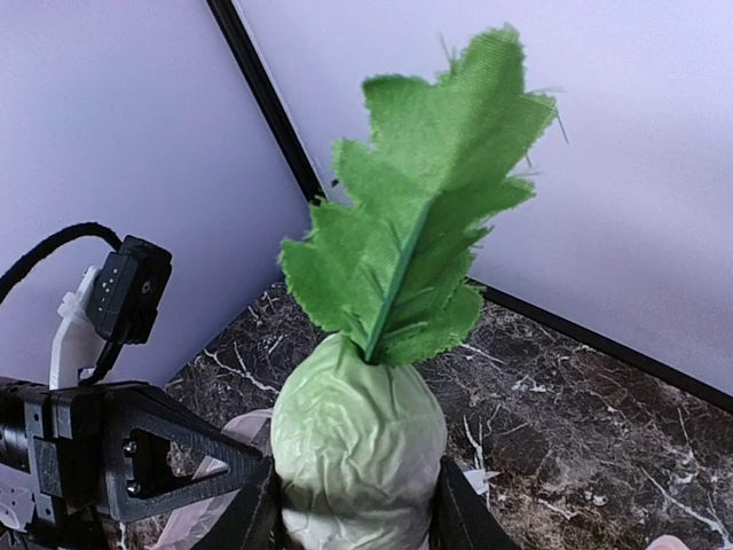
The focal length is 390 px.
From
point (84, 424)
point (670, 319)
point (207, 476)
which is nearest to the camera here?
point (84, 424)

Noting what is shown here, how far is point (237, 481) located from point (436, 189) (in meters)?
0.159

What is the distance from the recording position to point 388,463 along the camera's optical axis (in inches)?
2.91

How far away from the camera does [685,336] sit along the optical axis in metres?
0.344

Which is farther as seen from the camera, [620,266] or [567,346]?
[567,346]

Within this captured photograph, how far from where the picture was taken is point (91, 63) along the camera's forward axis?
1.462 feet

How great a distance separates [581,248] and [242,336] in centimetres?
56.1

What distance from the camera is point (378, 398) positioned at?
0.260 ft

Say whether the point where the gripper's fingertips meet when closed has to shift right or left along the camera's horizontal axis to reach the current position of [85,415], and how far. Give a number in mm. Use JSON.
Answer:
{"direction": "left", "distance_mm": 119}

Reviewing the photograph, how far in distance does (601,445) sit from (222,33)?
2.697 feet

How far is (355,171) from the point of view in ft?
0.250

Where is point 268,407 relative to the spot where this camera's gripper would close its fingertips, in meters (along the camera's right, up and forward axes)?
(-0.130, -0.144, 0.461)

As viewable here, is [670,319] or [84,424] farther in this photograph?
[670,319]

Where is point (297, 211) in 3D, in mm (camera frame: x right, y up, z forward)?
(-120, 133, 796)

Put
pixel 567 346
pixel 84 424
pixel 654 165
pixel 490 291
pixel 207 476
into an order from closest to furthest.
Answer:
pixel 84 424 → pixel 207 476 → pixel 654 165 → pixel 567 346 → pixel 490 291

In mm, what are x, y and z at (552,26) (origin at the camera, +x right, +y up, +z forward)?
(167, 211, 258)

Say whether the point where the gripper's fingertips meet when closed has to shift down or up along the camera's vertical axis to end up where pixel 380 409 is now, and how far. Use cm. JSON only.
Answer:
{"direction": "up", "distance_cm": 2.4}

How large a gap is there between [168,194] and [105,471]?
0.558 m

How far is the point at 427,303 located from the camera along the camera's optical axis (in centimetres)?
8.2

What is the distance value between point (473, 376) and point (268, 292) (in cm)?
42.4

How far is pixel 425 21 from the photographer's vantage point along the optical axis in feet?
1.136

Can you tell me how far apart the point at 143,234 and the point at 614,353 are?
0.740 meters

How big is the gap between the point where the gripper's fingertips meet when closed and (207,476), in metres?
0.108

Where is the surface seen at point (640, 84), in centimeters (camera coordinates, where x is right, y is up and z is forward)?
(23.2, 15.6, 23.4)

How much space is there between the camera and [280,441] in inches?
3.16

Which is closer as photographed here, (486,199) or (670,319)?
(486,199)

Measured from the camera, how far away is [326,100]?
1.867ft
